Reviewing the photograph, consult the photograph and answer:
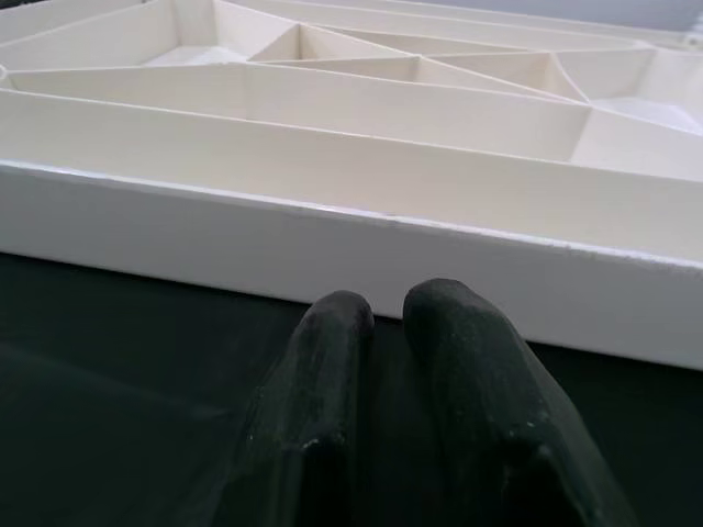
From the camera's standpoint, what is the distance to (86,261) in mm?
126

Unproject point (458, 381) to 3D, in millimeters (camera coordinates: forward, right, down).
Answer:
(65, 16, 18)

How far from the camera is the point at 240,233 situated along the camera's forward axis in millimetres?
110

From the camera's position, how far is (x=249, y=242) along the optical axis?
0.111 metres

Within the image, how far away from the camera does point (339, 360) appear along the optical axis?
6.5cm

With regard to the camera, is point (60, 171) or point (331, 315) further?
point (60, 171)

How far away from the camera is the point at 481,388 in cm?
6.1

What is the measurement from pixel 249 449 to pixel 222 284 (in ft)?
0.227

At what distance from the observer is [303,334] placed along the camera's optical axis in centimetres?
7.1

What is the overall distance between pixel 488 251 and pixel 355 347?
47 millimetres

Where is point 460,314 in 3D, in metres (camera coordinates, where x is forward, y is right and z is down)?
(0.075, 0.019, 0.010)

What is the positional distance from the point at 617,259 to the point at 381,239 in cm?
5.1

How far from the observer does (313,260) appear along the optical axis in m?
0.111

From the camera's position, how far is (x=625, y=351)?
0.110 metres

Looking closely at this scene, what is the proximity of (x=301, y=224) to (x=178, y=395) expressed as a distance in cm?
5.0

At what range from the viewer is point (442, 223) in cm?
10.0

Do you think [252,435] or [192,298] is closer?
[252,435]

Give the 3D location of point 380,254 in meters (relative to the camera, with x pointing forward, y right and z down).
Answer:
(0.106, 0.007, -0.001)

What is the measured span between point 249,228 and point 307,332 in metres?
0.046

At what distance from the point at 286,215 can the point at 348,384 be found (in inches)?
2.06

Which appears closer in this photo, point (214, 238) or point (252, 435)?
point (252, 435)
